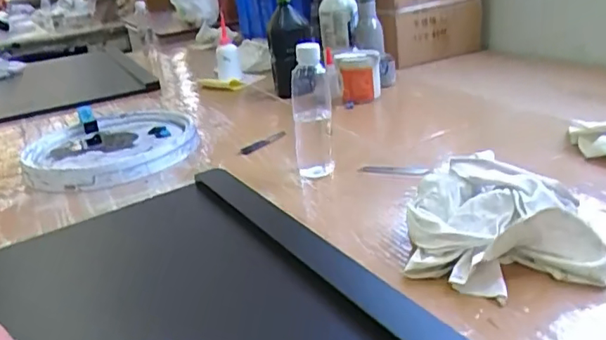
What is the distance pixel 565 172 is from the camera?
0.747 m

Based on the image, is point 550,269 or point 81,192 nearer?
point 550,269

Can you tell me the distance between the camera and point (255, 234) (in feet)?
2.101

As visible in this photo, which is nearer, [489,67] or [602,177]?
[602,177]

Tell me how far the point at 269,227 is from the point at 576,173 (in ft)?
1.420

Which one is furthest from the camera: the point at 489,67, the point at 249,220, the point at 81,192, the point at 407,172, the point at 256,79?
the point at 256,79

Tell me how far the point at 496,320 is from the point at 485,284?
0.038 meters

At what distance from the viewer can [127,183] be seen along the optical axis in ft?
2.777

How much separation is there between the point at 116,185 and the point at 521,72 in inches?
33.90

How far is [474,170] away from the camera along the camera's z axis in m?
0.581

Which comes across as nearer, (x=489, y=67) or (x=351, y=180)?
(x=351, y=180)

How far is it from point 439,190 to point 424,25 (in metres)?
0.777

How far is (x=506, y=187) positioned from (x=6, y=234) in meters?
0.656

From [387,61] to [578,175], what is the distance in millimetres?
499

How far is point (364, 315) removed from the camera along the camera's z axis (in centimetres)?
46.0

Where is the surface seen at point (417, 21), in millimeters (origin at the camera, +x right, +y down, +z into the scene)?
(262, -341, 1238)

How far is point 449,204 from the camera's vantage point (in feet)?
1.815

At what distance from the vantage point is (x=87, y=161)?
0.928m

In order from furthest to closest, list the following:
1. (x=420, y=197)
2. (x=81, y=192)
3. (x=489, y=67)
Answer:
(x=489, y=67) → (x=81, y=192) → (x=420, y=197)

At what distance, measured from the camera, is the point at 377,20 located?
1154mm

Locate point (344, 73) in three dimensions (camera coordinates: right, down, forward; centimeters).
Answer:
(8.3, -19.5, 109.1)

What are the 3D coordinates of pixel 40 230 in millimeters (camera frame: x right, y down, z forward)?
(-364, 83, 748)

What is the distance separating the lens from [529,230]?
19.69 inches
